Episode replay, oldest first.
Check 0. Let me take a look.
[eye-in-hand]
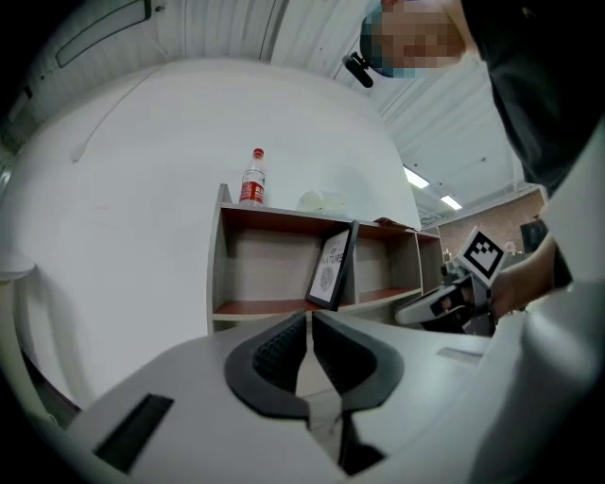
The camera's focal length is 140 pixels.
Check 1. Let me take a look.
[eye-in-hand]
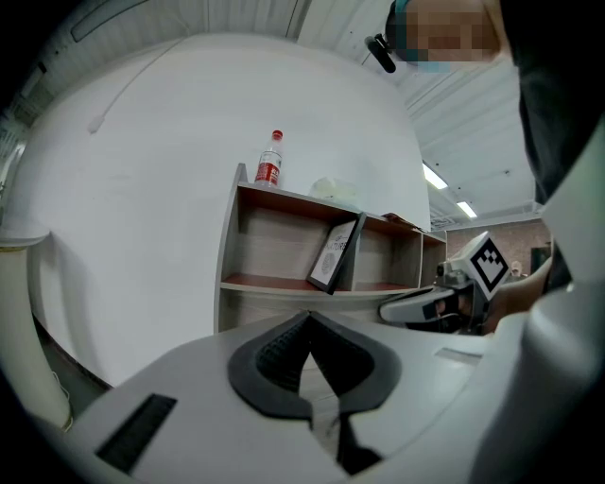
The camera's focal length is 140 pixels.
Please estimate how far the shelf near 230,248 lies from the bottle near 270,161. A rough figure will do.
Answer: About 10 in.
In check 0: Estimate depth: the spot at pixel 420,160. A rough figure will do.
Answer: About 68 in.
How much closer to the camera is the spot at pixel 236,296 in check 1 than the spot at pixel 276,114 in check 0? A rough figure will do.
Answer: 7 in.
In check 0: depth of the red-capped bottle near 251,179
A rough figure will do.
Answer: About 13 in.
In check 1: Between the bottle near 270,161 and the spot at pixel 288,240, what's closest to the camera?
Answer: The bottle near 270,161.
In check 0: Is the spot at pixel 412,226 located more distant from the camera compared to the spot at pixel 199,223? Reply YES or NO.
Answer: YES.
